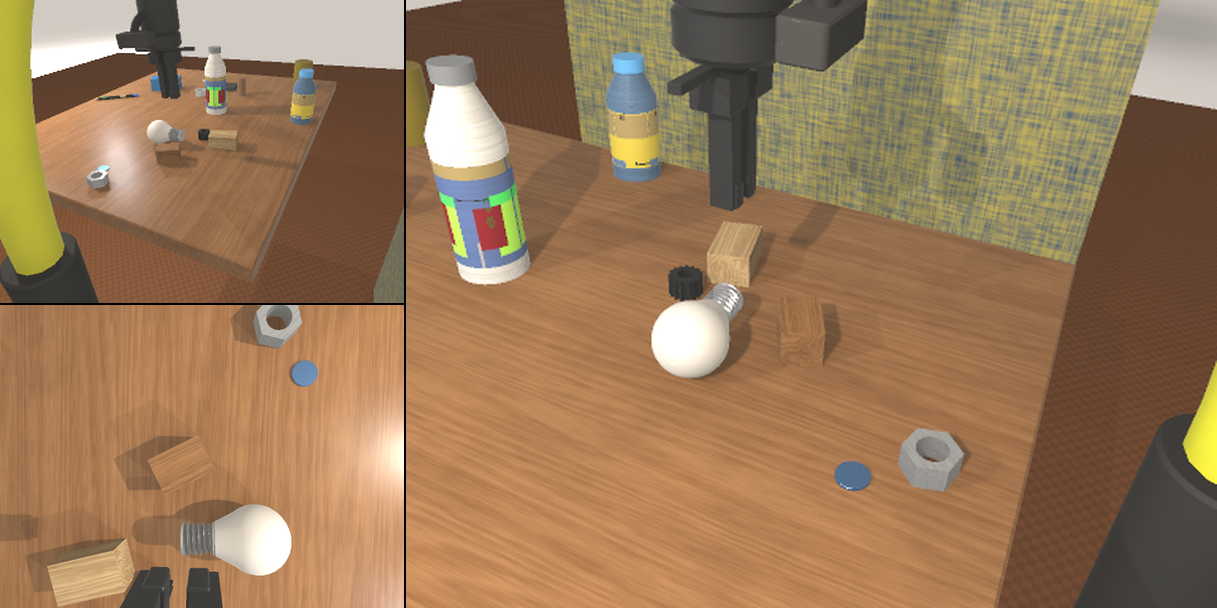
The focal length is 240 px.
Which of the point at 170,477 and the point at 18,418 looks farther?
the point at 18,418

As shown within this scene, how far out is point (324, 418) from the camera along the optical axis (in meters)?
0.21

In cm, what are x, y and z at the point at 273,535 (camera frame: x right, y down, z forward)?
(4.9, 5.4, 16.6)

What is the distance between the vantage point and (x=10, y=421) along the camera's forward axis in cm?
22.5

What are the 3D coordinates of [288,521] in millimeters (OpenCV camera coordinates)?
(75, 57, 213)

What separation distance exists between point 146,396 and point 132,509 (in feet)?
0.34

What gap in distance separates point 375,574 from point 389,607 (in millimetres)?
30

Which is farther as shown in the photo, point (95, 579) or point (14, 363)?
point (14, 363)

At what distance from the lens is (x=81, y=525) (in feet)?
0.73

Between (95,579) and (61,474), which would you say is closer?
(95,579)

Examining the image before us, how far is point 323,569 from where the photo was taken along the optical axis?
21.2cm

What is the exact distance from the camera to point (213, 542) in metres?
0.18

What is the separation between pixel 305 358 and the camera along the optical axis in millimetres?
209

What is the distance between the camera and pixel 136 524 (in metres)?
0.22

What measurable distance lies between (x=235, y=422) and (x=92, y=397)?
5.16 inches

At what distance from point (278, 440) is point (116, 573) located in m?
0.17

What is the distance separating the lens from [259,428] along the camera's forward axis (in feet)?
0.70

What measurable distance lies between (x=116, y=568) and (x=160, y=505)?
0.06m

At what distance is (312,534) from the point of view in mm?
212

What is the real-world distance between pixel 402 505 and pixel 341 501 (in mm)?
50

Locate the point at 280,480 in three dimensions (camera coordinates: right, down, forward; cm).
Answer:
(6.8, 2.1, 21.2)
